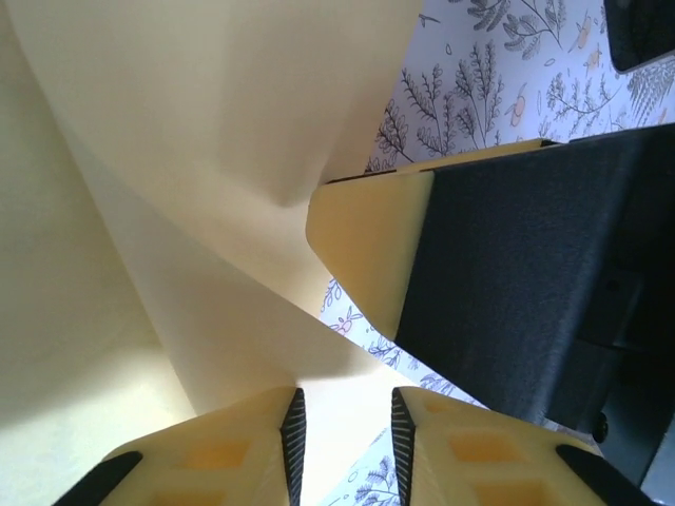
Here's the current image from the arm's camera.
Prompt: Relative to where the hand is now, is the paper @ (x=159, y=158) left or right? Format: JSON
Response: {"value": "left"}

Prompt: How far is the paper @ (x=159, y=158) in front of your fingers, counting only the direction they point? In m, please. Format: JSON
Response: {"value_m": 0.015}

